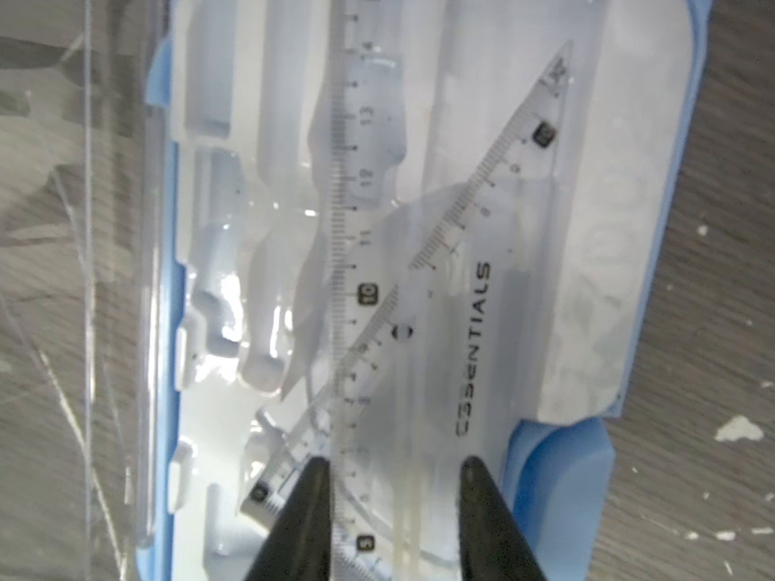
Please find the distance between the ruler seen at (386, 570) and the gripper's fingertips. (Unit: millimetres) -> 21
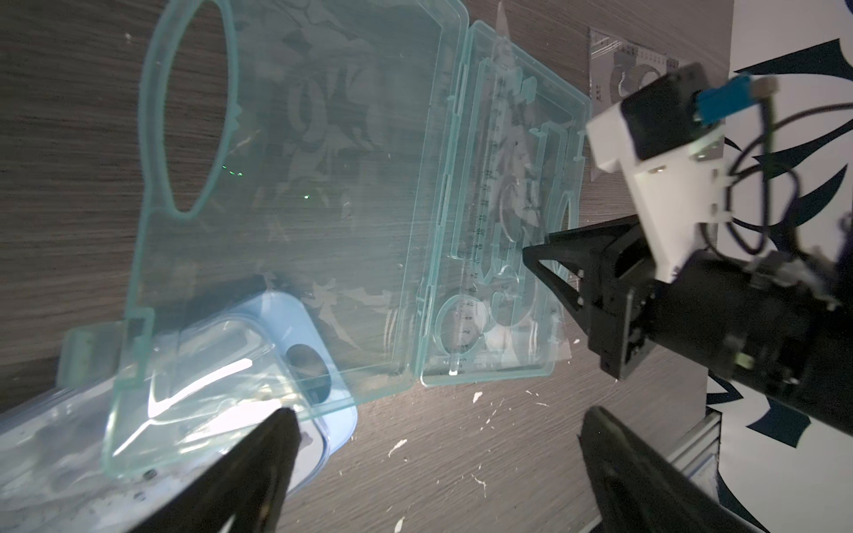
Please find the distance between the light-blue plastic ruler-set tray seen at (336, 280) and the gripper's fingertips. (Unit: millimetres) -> 120
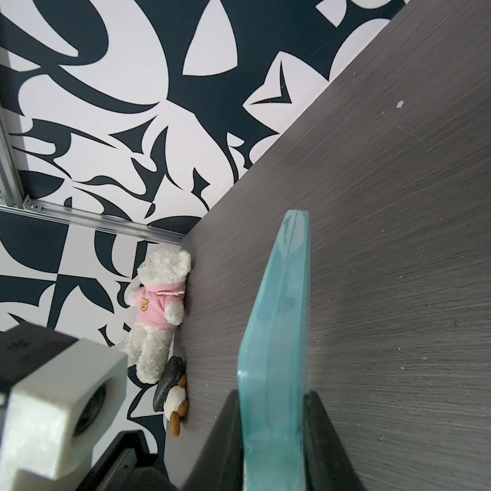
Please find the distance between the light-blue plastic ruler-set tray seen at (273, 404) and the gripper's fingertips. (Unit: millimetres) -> 26
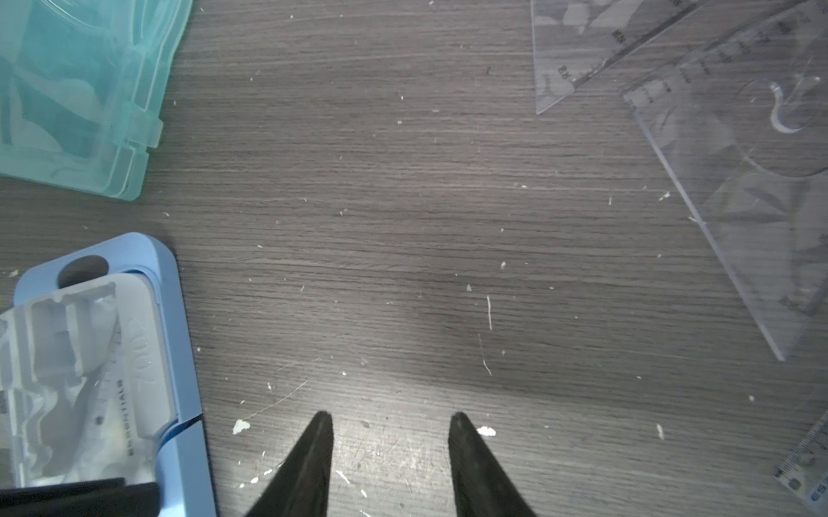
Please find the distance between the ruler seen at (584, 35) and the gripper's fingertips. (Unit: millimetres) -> 204
